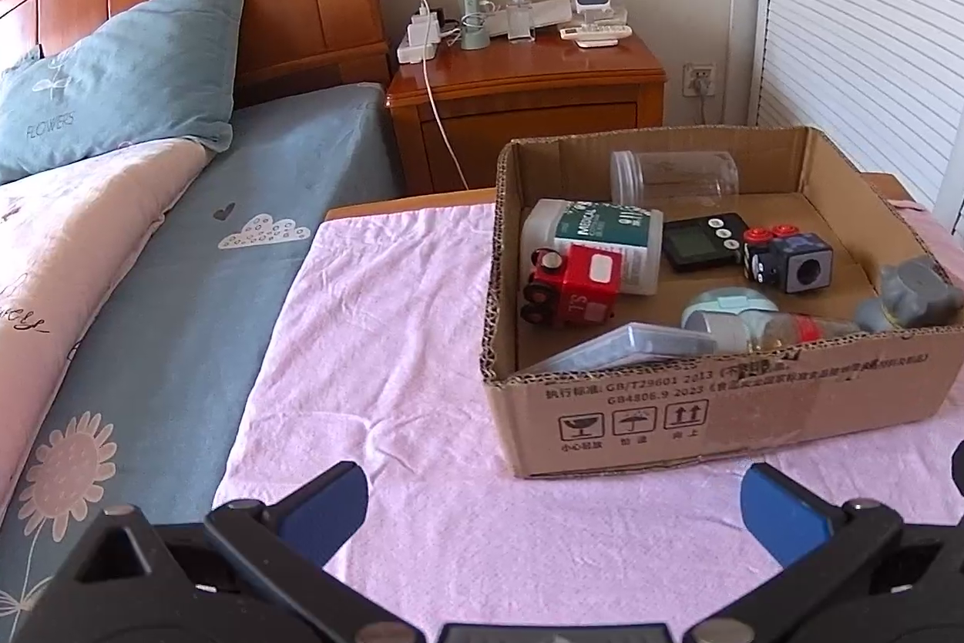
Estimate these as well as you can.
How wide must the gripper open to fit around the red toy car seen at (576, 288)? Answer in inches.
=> About 1.9 inches.
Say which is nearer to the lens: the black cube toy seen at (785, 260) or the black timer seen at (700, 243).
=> The black cube toy.
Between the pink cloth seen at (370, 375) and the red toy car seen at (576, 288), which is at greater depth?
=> The pink cloth.
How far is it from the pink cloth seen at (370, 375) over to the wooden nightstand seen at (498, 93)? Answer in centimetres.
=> About 68.3 centimetres.
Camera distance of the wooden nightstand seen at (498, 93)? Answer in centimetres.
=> About 88.8 centimetres.
